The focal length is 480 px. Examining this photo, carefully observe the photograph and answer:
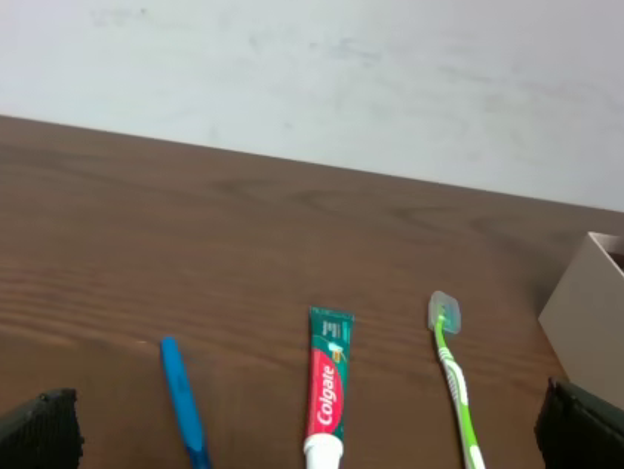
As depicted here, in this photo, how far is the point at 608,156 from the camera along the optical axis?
2.070ft

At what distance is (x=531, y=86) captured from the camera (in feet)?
1.897

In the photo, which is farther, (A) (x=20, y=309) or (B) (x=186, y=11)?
(B) (x=186, y=11)

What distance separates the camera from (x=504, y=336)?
39.9cm

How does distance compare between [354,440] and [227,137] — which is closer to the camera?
[354,440]

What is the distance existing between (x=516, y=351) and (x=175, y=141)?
0.446m

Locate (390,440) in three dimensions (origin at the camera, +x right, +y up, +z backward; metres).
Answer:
(0.047, -0.124, -0.291)

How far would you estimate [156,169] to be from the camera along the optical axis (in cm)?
52.4

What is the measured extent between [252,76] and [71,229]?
271 millimetres

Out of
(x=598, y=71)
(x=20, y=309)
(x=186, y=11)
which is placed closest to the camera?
(x=20, y=309)

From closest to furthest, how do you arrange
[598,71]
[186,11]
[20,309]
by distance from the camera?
[20,309] < [186,11] < [598,71]

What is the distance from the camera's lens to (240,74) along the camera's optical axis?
55.6 centimetres

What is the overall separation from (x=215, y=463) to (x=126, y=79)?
1.493ft

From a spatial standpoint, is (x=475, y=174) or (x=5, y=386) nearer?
(x=5, y=386)

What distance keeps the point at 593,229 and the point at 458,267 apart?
0.257 metres

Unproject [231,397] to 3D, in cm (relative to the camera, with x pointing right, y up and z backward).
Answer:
(-5.0, -10.0, -29.4)

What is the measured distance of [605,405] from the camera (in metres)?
0.083

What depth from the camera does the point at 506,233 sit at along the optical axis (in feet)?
1.822

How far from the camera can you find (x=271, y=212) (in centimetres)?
49.3

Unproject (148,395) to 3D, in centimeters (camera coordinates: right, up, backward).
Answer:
(-9.8, -9.6, -28.3)

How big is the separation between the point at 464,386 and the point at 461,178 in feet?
1.224

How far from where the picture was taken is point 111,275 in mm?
367

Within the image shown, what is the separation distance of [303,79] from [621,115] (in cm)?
39.7
